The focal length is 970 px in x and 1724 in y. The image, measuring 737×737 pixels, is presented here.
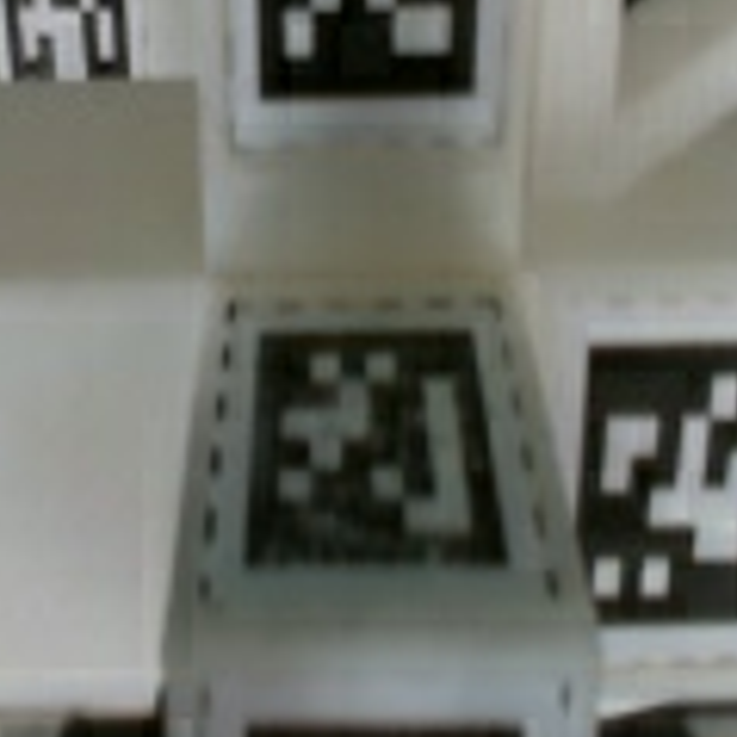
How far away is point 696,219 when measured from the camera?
0.095 meters

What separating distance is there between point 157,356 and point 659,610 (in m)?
0.049

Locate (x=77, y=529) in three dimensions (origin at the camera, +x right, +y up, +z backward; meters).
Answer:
(-0.027, -0.008, -0.090)

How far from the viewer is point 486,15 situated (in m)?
0.085

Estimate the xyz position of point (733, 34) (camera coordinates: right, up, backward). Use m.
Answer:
(0.035, 0.018, -0.097)

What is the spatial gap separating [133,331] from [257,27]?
0.061ft

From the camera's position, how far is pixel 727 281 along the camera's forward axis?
94 mm

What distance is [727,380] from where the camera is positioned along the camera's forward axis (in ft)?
0.317

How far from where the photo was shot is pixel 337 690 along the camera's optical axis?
0.202 feet

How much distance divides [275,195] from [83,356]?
2.0 cm

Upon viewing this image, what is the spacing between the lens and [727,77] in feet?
0.321

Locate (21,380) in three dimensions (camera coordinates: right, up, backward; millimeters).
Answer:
(-33, -1, -91)

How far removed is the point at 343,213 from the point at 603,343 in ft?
0.077

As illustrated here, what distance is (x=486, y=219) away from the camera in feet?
0.271

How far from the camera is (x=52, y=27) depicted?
14.5 centimetres

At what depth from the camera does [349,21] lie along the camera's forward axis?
0.268 ft
